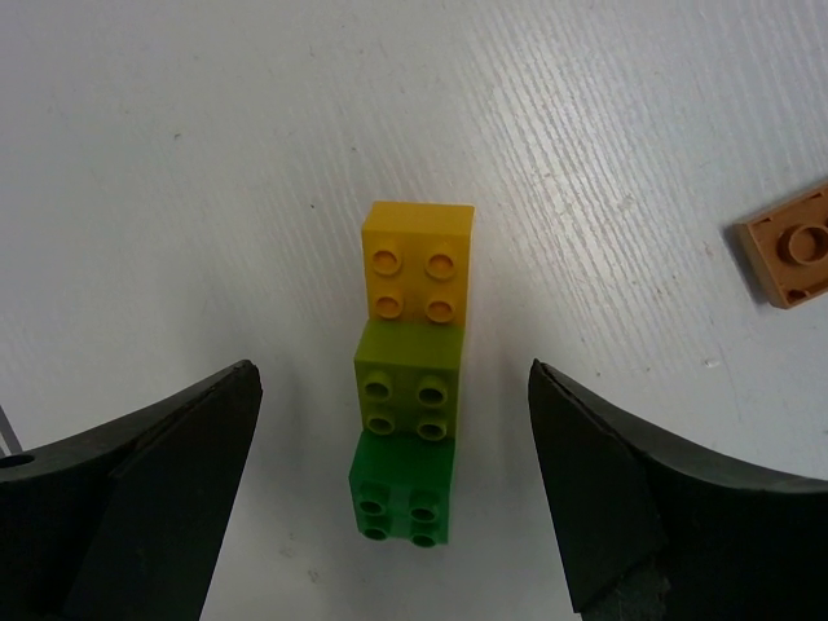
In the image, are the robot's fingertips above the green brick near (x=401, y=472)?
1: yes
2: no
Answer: 1: yes
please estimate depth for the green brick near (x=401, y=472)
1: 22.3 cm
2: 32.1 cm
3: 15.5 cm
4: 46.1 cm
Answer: 3: 15.5 cm
